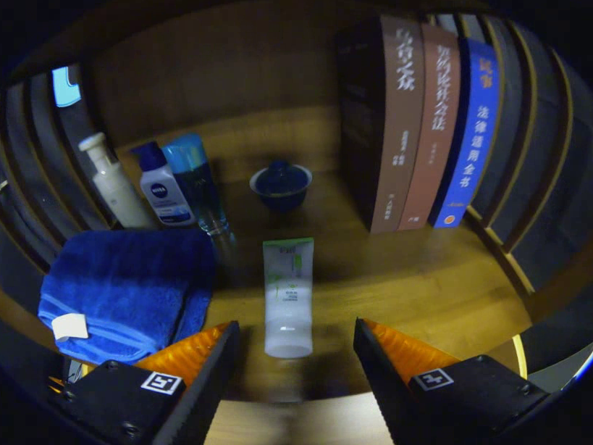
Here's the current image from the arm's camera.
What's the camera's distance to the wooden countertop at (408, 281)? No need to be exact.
Roughly 0.21 meters.
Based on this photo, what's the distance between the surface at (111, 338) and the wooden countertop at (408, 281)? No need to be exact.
Roughly 0.29 meters.
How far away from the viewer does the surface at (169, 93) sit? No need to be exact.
Roughly 0.27 meters.
